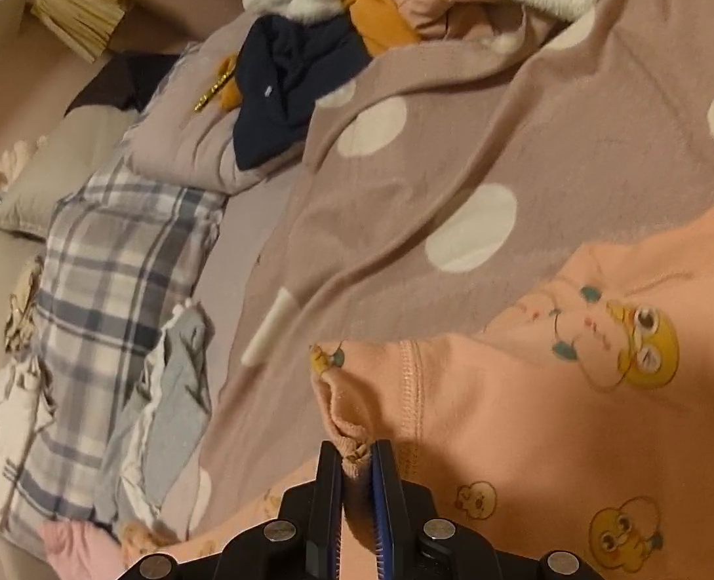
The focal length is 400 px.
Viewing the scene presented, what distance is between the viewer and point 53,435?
431mm

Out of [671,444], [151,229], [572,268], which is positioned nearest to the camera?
[671,444]

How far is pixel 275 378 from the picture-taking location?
301 mm

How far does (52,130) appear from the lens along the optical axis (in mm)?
853

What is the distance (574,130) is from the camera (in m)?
0.209

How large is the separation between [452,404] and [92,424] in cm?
53.5

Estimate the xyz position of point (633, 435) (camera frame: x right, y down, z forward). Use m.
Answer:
(0.094, 0.045, 0.107)

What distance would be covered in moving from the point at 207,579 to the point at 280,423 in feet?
0.733

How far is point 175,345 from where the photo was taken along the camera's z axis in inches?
18.21

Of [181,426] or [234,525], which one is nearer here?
[234,525]

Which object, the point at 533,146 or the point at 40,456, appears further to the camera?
the point at 40,456

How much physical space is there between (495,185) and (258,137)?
34.8cm

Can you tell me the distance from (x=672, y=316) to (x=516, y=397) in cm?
7.2

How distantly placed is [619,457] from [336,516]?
9.7 centimetres

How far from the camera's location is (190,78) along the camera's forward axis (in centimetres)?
62.3

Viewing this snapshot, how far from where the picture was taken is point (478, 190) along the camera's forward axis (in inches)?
9.76

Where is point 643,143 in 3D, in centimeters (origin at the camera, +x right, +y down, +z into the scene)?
(15.4, -8.6, 17.1)

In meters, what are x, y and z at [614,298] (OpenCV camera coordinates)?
(0.108, 0.000, 0.146)

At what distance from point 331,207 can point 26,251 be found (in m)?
0.855

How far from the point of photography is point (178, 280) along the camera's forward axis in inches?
22.39

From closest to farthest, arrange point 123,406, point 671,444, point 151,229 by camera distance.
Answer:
point 671,444, point 123,406, point 151,229

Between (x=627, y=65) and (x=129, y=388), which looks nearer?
(x=627, y=65)

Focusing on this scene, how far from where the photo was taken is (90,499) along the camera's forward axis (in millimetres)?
420
